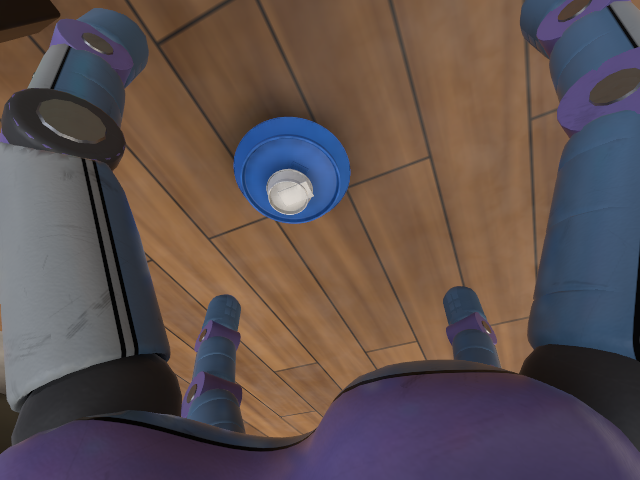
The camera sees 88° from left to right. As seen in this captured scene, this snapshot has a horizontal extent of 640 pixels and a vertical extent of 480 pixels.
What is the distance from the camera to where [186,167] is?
0.990ft

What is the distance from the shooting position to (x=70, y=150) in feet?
0.225

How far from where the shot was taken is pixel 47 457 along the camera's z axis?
3.8 centimetres

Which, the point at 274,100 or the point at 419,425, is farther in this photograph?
the point at 274,100

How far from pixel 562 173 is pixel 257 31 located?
9.03 inches

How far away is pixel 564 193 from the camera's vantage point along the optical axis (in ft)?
0.212

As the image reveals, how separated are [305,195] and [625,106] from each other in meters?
0.195

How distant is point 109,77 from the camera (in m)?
0.093

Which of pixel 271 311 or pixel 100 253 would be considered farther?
pixel 271 311

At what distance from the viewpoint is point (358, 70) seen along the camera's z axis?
246 millimetres

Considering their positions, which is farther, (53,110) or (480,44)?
(480,44)

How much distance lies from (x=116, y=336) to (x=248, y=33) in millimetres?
241

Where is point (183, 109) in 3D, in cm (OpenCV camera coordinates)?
(-11.1, -10.6, 26.7)

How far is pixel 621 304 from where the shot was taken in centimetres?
4.8

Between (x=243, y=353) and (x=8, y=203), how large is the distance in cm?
49.1

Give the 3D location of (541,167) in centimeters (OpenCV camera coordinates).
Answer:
(19.8, -6.5, 29.4)

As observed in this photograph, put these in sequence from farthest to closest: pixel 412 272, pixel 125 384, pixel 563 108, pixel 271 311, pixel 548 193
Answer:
pixel 271 311 → pixel 412 272 → pixel 548 193 → pixel 563 108 → pixel 125 384

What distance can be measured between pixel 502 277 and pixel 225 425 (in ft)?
1.184

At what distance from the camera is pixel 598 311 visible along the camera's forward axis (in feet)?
0.161

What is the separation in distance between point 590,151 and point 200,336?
197mm

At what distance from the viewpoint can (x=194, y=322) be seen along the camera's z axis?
0.460m

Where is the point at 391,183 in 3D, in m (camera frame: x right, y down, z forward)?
(0.067, -0.053, 0.308)

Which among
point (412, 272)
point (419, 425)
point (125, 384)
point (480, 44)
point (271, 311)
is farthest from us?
point (271, 311)
